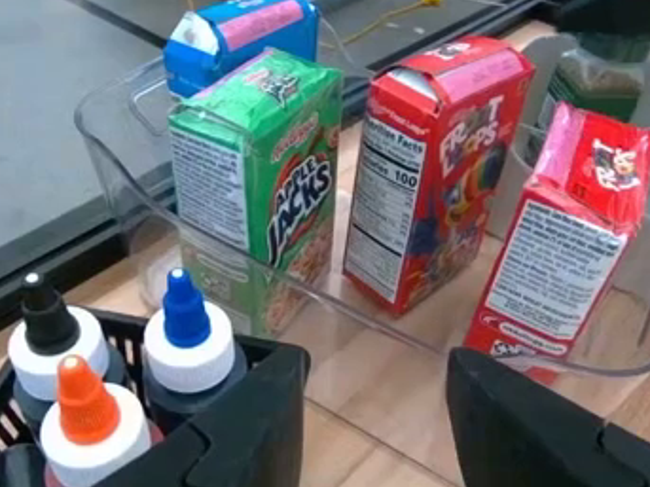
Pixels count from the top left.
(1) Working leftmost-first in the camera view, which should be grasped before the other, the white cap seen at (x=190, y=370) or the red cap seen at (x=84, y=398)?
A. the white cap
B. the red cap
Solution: B. the red cap
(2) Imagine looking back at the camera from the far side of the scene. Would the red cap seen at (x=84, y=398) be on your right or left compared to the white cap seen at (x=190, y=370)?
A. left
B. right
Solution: B. right
